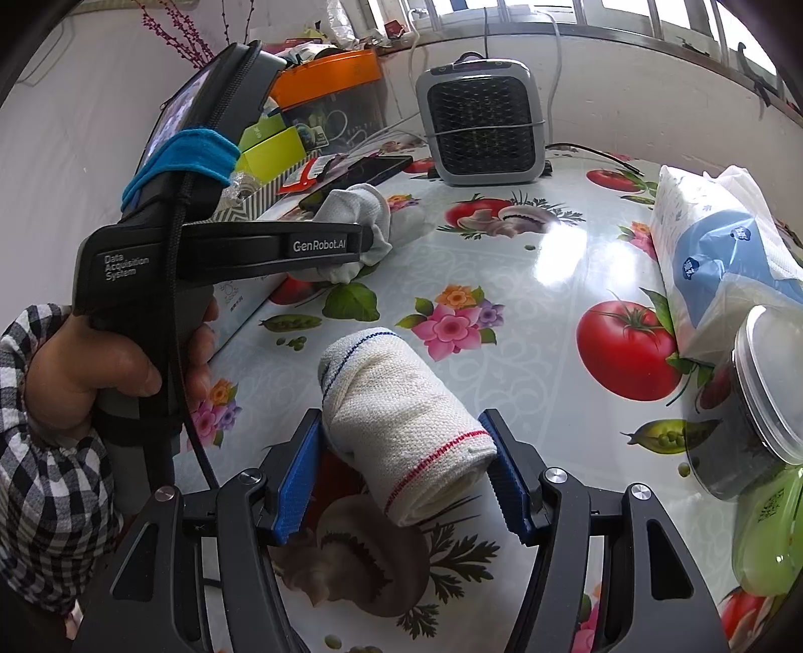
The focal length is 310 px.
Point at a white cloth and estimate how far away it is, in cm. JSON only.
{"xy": [394, 422], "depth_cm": 9.4}
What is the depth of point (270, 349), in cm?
19.6
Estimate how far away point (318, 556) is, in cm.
10.4
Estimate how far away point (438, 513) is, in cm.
10.7
